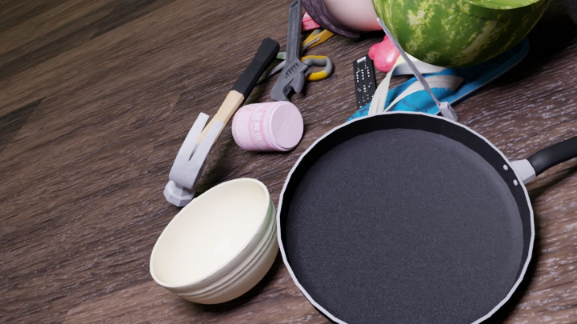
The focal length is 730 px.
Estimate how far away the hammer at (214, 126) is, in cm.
108.1
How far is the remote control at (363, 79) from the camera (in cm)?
103.1
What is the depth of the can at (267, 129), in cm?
99.9
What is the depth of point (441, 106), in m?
0.801
